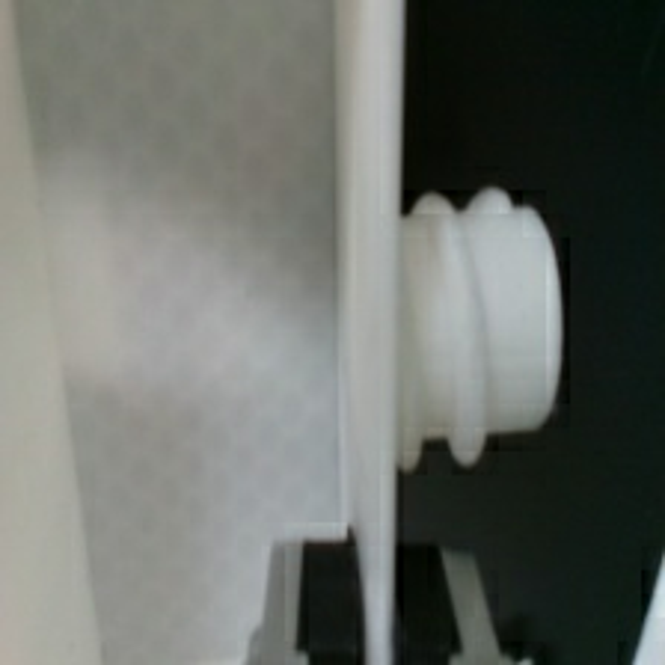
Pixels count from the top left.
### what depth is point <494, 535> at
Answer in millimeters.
Its depth is about 121 mm.

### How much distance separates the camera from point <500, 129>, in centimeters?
Close to 10.0 cm.

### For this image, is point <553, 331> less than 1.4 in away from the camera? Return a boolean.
False

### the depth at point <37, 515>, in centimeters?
Approximately 9.6 cm.

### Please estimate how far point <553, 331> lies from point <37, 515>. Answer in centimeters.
About 10.0 cm.

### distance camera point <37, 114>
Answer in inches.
Maybe 3.8 in.

